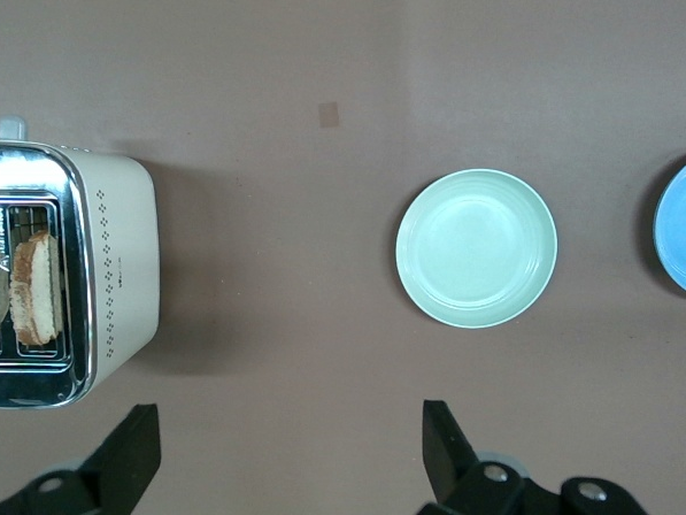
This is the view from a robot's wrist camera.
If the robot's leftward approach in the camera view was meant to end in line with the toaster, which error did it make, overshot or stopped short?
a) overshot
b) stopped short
b
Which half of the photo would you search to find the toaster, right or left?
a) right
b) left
b
